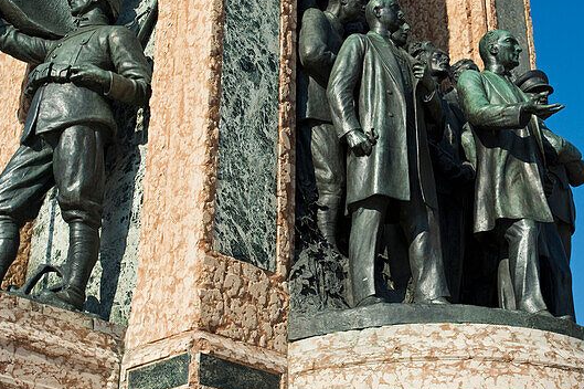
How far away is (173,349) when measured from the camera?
603 centimetres

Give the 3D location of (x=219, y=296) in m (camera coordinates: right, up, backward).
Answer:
(-0.38, -0.54, -6.18)

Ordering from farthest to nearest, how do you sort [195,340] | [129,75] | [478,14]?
[478,14] → [129,75] → [195,340]

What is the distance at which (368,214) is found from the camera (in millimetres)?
6932

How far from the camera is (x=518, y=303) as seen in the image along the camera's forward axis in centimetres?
710

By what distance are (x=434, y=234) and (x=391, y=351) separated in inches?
48.6

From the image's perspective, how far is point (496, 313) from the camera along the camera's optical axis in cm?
634

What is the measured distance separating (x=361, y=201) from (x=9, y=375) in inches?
88.3

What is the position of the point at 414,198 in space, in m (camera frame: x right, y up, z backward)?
(0.75, -0.02, -7.05)

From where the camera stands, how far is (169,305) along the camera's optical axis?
6228mm

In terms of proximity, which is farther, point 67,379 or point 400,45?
point 400,45

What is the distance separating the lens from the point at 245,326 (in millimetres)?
6261

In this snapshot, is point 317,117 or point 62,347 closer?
point 62,347

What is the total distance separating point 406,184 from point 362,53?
955mm

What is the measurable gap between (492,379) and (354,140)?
173 cm

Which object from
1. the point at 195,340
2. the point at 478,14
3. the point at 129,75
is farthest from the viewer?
the point at 478,14

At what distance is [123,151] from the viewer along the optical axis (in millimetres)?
7463

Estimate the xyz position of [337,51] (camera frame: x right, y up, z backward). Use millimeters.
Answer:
(305, 966, -7723)

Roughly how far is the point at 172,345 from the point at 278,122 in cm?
161

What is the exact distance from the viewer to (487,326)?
613cm

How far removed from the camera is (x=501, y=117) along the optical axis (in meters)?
7.26

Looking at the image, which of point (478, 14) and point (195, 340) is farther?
point (478, 14)

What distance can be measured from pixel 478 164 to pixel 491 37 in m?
1.17
